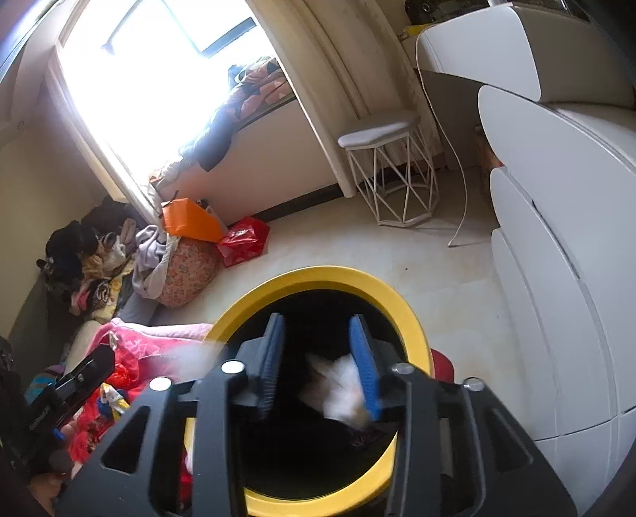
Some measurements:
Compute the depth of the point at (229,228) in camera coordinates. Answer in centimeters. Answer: ~171.6 centimeters.
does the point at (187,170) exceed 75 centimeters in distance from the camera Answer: Yes.
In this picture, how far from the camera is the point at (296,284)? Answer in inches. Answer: ~11.4 inches.
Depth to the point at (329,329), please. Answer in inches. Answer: ~11.8 inches.
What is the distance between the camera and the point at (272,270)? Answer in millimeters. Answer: ~1291 millimeters.
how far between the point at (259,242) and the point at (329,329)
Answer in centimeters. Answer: ~124.6 centimeters.
